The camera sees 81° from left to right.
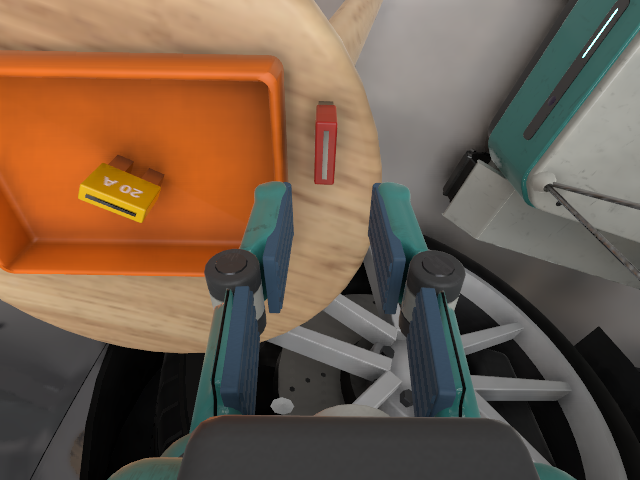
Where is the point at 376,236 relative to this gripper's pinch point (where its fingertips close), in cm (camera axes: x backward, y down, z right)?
(0.5, 0.2, 1.5)

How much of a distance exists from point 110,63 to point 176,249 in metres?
0.11

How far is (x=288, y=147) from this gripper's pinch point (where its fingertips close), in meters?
0.08

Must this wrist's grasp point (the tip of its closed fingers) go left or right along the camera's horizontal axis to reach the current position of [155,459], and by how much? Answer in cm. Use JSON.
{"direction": "left", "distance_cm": 2.8}

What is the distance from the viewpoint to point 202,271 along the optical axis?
0.21m

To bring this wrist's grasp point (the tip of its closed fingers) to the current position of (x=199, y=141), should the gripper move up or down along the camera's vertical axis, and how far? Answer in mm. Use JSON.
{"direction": "up", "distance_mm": 46}

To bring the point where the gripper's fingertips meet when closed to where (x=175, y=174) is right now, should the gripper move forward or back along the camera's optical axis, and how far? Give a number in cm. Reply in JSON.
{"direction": "forward", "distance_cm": 6.4}

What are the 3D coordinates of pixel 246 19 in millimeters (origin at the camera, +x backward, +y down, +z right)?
(-159, -93, -31)

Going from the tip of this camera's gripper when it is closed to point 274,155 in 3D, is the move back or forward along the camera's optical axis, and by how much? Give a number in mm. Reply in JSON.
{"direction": "forward", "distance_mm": 29}

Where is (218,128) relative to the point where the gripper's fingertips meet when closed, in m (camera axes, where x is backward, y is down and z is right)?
(-0.048, -0.052, -0.054)

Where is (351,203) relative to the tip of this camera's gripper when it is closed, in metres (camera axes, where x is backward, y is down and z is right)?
(-0.079, -0.018, 0.014)

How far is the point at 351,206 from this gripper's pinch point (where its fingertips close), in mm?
83

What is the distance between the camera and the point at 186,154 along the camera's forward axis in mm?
193

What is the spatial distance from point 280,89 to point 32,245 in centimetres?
18.3

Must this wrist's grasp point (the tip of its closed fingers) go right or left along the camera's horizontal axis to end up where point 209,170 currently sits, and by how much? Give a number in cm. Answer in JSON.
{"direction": "left", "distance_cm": 6.3}

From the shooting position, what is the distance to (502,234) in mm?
596

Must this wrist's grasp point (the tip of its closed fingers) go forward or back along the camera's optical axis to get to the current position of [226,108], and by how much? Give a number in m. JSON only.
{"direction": "forward", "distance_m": 0.042}

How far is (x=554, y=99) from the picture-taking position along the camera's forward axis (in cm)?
45.5

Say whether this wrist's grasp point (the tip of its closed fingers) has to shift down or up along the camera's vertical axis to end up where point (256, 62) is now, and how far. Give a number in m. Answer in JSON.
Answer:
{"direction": "up", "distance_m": 0.070}

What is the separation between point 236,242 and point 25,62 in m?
0.12
